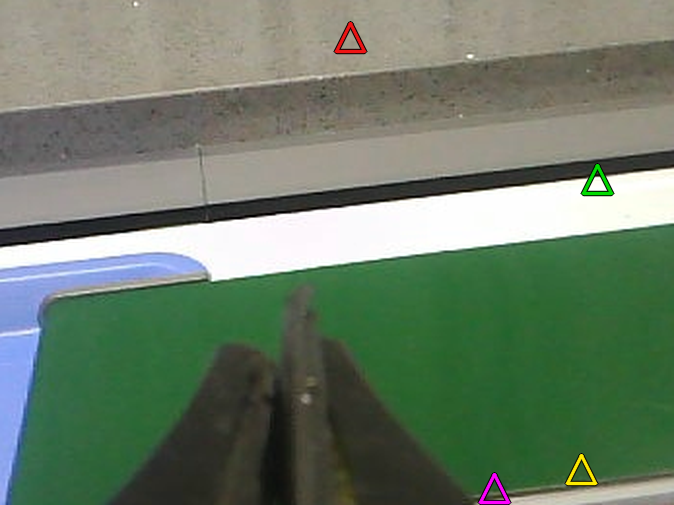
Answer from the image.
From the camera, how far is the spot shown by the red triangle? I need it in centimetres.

61.6

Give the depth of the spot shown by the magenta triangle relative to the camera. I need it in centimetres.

33.1

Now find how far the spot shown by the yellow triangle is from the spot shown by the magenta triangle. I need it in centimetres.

3.1

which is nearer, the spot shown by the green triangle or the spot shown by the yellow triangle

spot shown by the yellow triangle

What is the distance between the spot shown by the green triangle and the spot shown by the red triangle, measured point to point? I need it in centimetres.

18.5

